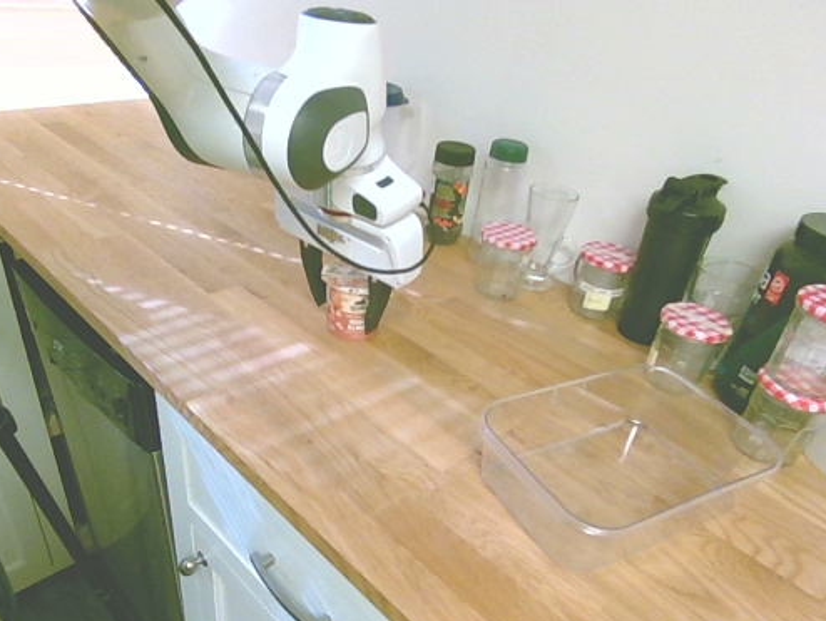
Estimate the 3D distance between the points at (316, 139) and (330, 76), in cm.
6.1
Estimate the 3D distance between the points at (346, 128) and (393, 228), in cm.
12.6
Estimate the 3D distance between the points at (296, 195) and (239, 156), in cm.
17.2
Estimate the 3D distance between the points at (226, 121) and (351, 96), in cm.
11.0
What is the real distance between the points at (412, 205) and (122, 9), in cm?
33.5
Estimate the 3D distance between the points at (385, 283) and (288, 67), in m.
0.262
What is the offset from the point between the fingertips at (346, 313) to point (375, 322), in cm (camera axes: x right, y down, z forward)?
3.6, 1.5, -3.4
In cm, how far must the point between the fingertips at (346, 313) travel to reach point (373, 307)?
7.0
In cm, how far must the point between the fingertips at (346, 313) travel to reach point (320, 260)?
7.5
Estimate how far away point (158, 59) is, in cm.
51.8
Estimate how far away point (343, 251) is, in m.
0.744
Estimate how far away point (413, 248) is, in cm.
69.4
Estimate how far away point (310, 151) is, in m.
0.549
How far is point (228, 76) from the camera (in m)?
0.564
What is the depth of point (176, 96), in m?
0.560
